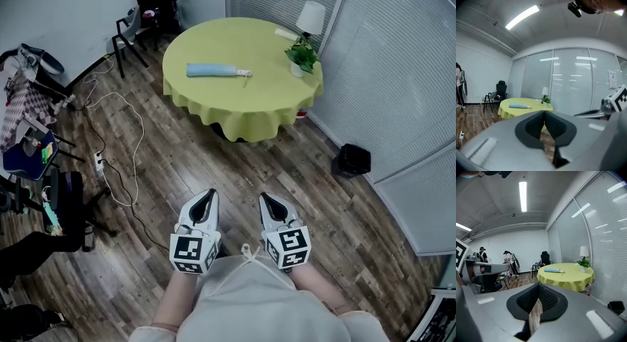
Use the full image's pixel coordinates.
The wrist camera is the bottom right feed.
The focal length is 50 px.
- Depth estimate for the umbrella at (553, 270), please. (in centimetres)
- Approximately 76.7 cm.
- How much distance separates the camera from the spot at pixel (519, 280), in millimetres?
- Somewhere near 1965 mm.
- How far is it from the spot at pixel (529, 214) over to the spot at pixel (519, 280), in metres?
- About 3.408 m, straight-line.
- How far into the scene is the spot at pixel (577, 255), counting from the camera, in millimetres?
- Around 1136 mm.
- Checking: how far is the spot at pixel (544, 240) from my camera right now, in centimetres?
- About 306.7 cm.
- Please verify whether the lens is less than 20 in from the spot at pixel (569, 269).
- no
